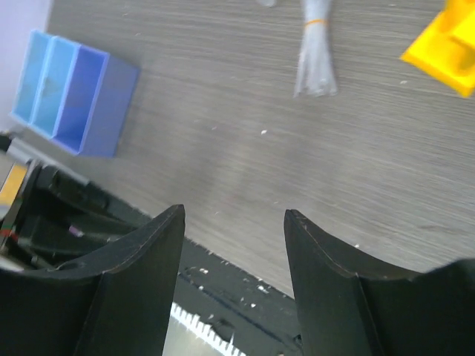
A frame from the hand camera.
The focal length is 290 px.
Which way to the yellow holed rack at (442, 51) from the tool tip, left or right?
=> Right
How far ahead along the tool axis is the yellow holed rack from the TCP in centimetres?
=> 20.5 centimetres
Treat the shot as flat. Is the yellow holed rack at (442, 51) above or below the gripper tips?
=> Above
